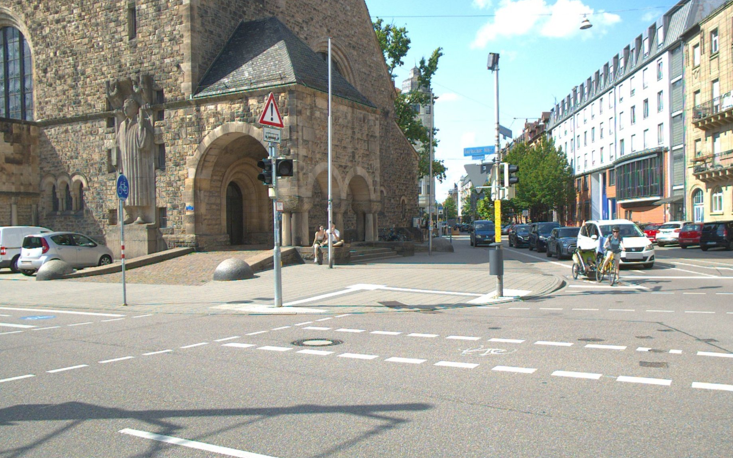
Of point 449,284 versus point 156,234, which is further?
point 156,234

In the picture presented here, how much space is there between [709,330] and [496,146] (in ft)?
25.0

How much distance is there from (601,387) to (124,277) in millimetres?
18824

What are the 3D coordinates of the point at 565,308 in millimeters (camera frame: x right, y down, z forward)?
(4103, 1556, 13255)

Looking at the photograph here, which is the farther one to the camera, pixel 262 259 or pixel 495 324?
pixel 262 259

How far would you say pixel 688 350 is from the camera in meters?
8.16

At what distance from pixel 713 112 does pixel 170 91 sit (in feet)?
119

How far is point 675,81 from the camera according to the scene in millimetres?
55303

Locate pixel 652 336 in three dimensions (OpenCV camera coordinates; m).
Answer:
(4.14, 1.48, 9.31)

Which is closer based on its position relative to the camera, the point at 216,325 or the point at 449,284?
the point at 216,325

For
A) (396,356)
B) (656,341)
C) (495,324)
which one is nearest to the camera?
(396,356)

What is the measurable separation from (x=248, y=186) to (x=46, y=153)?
10.5 meters

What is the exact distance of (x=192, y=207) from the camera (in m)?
28.0

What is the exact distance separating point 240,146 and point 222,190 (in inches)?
81.6

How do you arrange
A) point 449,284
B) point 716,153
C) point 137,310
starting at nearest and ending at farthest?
point 137,310, point 449,284, point 716,153

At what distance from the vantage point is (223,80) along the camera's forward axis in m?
27.7

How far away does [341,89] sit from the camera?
28.7m

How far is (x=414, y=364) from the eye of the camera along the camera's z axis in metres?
7.72

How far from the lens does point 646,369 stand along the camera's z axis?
709 cm

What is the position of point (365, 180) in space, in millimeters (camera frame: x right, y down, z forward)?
(-40, -2167, 30272)

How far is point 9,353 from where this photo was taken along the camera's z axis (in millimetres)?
8649

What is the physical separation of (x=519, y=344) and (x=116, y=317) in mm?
8106

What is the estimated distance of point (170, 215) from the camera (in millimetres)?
28569
